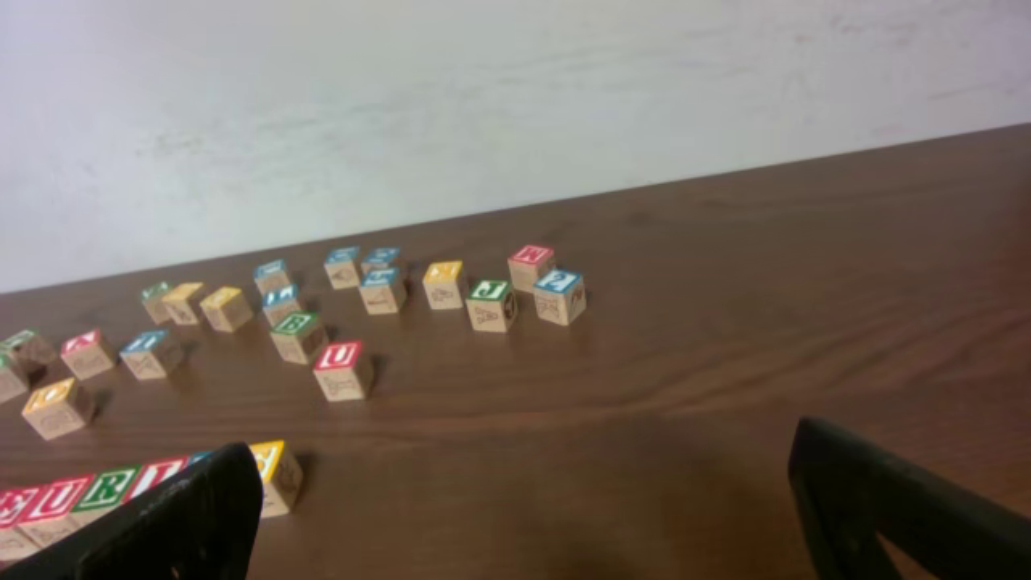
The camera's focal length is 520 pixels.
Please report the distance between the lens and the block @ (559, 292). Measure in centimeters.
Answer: 39.2
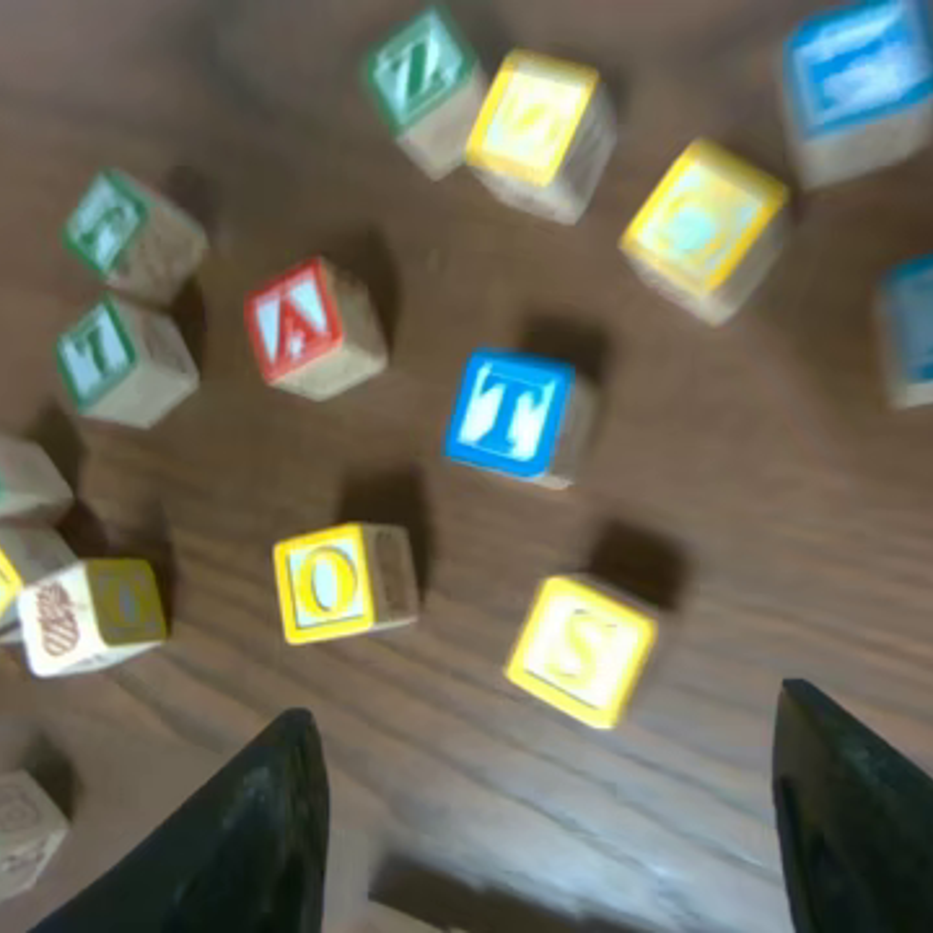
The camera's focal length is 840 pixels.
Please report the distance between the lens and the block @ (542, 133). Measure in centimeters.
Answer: 23.5
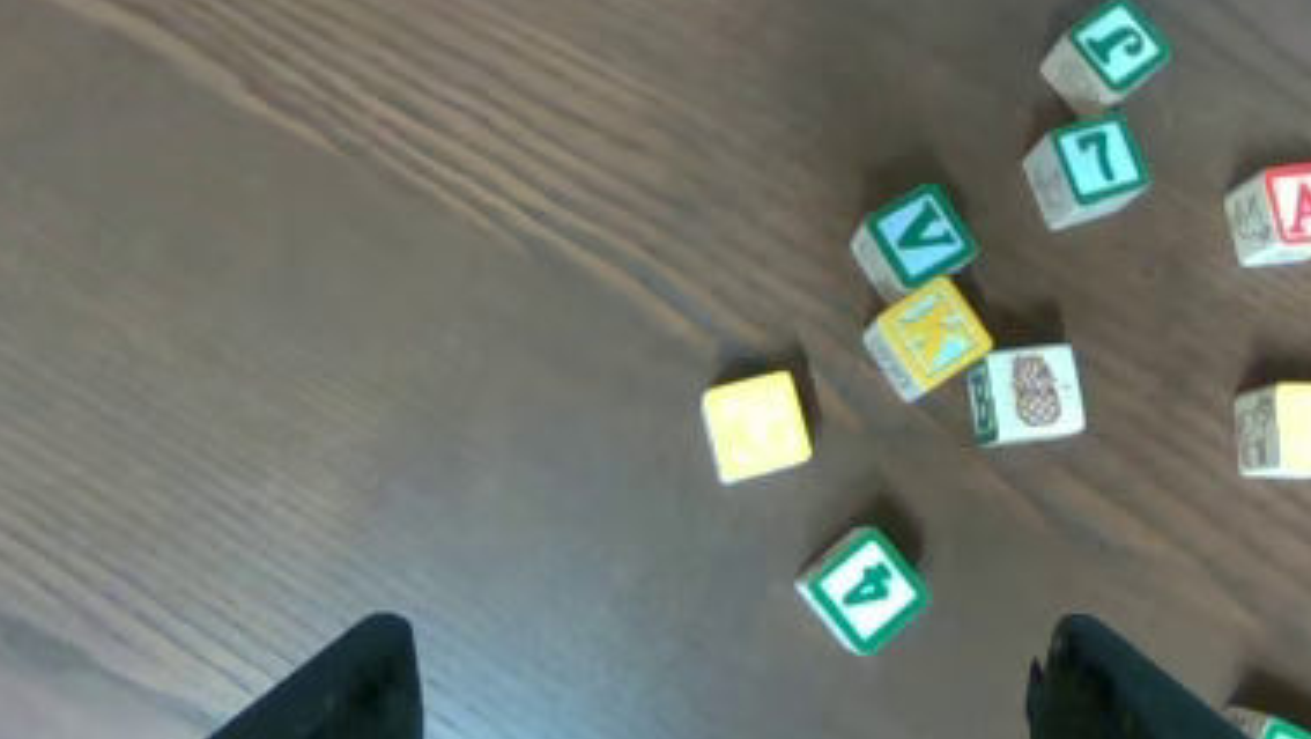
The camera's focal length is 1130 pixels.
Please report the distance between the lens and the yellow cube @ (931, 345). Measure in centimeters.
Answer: 38.1
